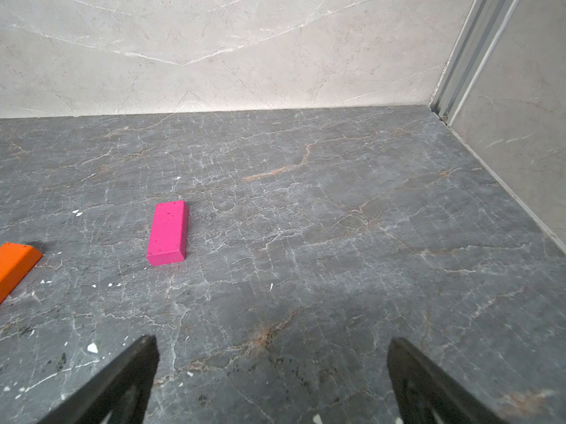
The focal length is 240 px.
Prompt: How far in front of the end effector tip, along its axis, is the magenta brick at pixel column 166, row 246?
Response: 109 mm in the pointing direction.

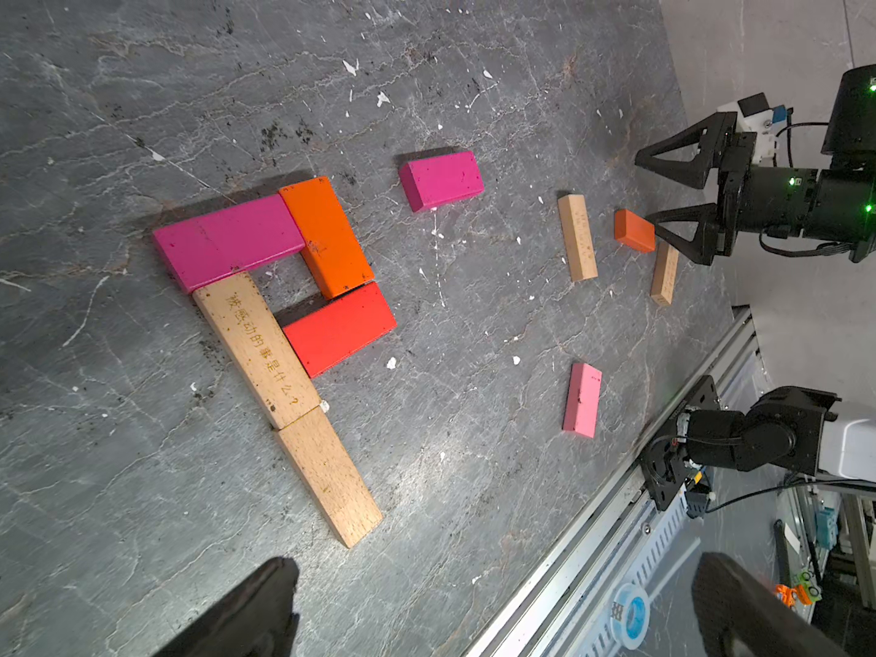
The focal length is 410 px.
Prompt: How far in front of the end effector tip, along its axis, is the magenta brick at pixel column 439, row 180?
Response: 245 mm in the pointing direction.

